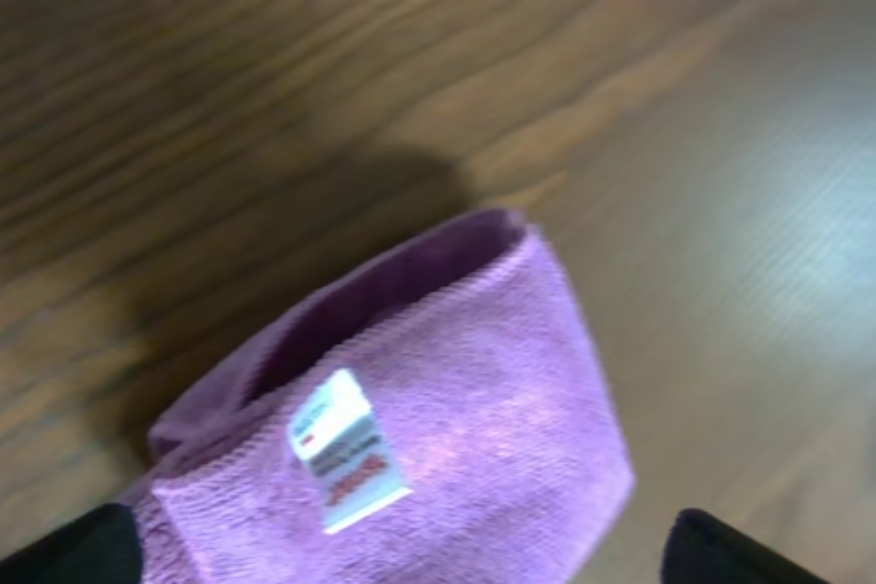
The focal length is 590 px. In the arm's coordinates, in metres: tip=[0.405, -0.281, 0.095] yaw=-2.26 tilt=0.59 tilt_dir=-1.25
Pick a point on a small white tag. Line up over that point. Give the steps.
Small white tag: pixel (338, 441)
Where the gripper would land: (331, 480)
Error right in the image ~ 0.003 m
Error up in the image ~ 0.008 m
Image right, in the arm's axes = (cos(yaw), sin(yaw)) = (cos(-2.26), sin(-2.26)) = (-0.636, -0.772)
Image up, in the arm's axes = (-sin(yaw), cos(yaw)) = (0.772, -0.636)
Move = error right * image right + error up * image up = 0.003 * (-0.636, -0.772) + 0.008 * (0.772, -0.636) = (0.004, -0.007) m
Goal = tip + move = (0.405, -0.281) + (0.004, -0.007) = (0.409, -0.288) m
Length of the move = sqrt(0.004**2 + (-0.007)**2) = 0.008 m
Lined up to begin with (within 0.02 m)? 0.008 < 0.02, so yes
